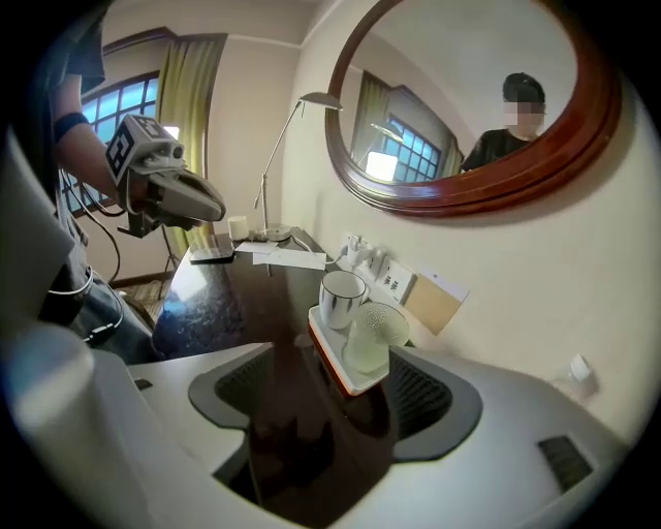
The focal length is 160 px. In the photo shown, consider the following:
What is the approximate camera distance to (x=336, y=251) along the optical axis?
583mm

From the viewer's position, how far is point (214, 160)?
2.824 feet

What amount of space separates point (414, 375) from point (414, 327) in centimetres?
29.2

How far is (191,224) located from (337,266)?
0.455 m

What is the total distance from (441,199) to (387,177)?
0.152 metres

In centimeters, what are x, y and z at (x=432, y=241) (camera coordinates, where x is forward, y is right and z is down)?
(26.6, 18.9, -5.1)

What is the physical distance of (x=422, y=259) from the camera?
0.948ft

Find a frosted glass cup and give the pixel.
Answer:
[373, 336]

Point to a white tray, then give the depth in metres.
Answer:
(338, 368), 0.233 metres

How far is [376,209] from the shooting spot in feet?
1.245

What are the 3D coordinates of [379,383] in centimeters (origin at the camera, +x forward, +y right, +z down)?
(23.8, 8.4, 21.0)

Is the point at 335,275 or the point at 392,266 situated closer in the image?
the point at 335,275

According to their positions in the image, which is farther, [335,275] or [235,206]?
[235,206]

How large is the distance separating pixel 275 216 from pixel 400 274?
1290mm

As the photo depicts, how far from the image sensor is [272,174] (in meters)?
1.128

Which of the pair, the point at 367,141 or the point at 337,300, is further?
the point at 367,141

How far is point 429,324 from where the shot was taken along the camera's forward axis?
28.6 cm

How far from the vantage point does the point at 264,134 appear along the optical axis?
93.4 cm

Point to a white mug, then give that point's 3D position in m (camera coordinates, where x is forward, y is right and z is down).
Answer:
(340,299), at (0.236, 0.011, 0.048)

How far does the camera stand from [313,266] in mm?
542
